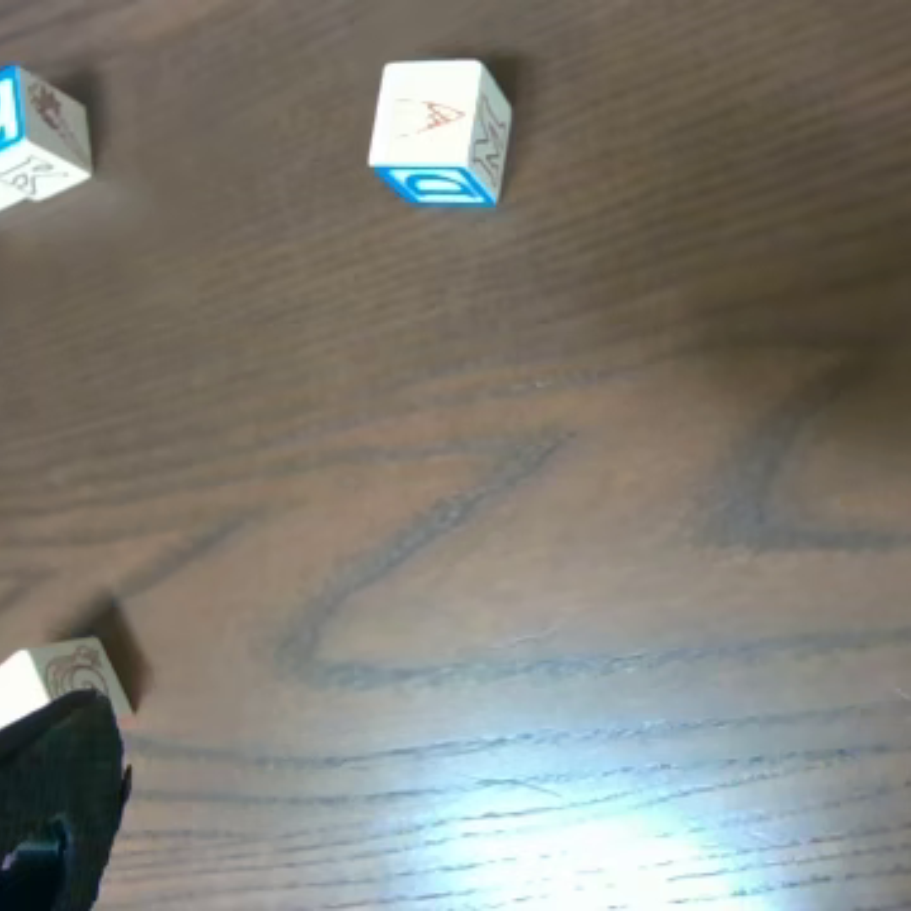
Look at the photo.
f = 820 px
Please say whether the white block at <441, 137> lies to the right of the robot's hand. Yes or no? -> no
Self-check: in my camera frame, up or down to aim at the white block at <441, 137>? -> up
Robot self-check: advance 9 centimeters in gripper direction; still short of the white block at <441, 137>? Yes or no? -> yes
